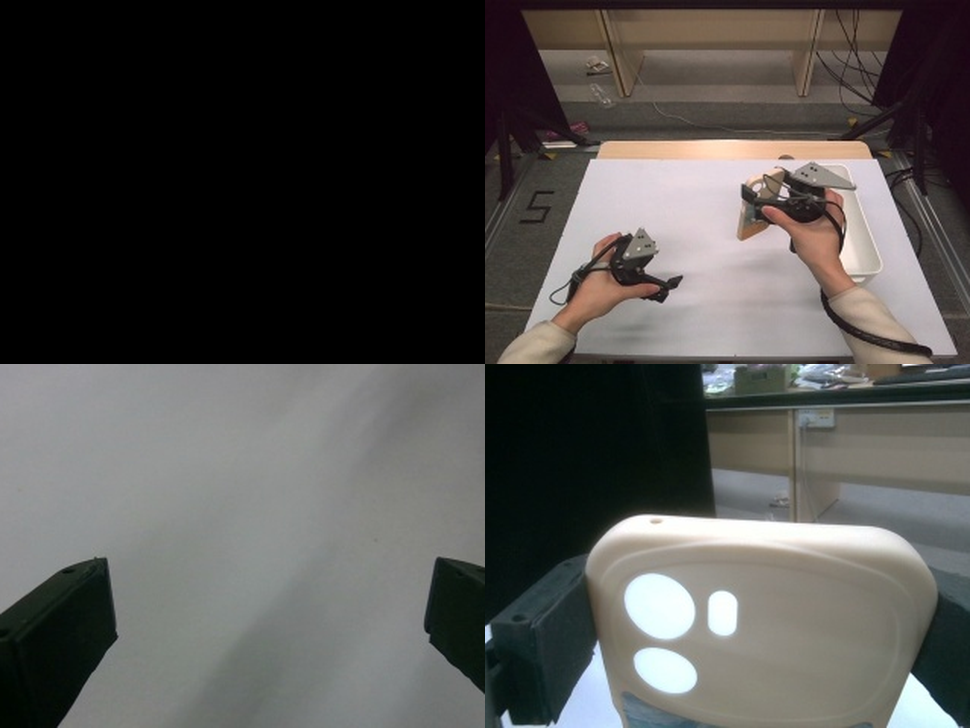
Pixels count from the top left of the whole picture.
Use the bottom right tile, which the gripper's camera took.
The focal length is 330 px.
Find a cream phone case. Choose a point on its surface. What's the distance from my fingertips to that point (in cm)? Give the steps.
Where the fingertips would meet: pixel (735, 572), depth ≈ 11.2 cm
Cream phone case: pixel (760, 621), depth ≈ 7.9 cm
Forward = object depth − fingertip depth = 7.9 − 11.2 = -3.3 cm
Right of the fingertips ≈ 0.3 cm
Down from the fingertips ≈ 0.9 cm
Straight-line distance = √(forward² + right² + down²) = √((-3.3)² + 0.3² + 0.9²) = 3.4 cm
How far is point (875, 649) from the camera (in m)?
0.076
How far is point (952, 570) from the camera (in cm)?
143.7
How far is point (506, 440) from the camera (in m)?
0.889
